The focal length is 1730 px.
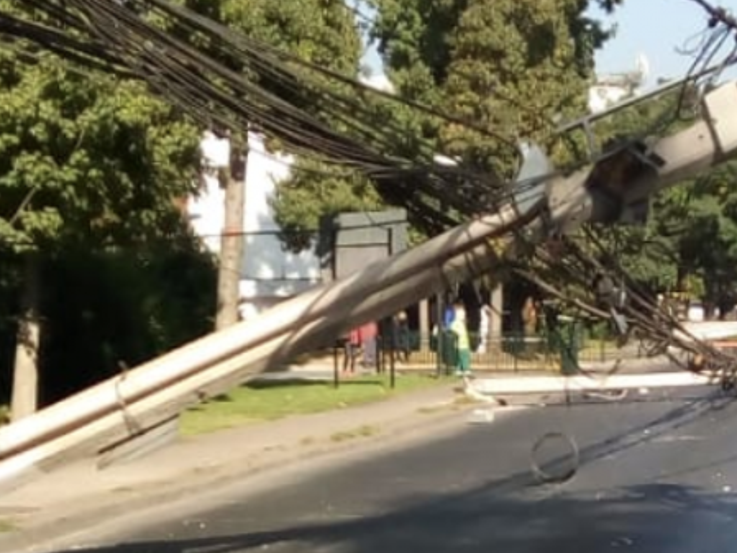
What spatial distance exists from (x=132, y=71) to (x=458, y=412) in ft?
66.9

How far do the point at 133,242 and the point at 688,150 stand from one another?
49.1ft

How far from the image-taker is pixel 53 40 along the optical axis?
10619 mm

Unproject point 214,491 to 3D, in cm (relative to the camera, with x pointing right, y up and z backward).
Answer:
(-169, -236, -1901)

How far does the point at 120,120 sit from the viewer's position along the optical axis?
2315cm

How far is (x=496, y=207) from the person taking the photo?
40.2 feet

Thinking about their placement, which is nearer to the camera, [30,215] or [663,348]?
[663,348]

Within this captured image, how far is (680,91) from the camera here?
484 inches

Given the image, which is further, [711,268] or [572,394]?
[711,268]

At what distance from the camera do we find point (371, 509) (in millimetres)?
16671

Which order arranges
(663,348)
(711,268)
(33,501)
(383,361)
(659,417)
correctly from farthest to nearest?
(711,268) → (383,361) → (659,417) → (33,501) → (663,348)

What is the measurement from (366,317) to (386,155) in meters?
1.18

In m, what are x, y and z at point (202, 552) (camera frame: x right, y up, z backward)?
(-1.32, -2.20, -13.85)

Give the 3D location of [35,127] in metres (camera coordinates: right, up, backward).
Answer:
(-4.41, 1.98, -22.89)

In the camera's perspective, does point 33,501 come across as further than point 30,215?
No

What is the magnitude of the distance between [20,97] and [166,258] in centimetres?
1597

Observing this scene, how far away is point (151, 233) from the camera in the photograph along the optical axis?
25452 millimetres

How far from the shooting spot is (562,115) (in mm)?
44202

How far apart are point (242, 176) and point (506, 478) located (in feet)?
62.7

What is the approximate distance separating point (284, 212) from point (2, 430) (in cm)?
4581

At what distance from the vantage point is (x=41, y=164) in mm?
23166

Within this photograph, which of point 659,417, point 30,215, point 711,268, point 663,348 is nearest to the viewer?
point 663,348

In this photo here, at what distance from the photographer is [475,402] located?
3268cm
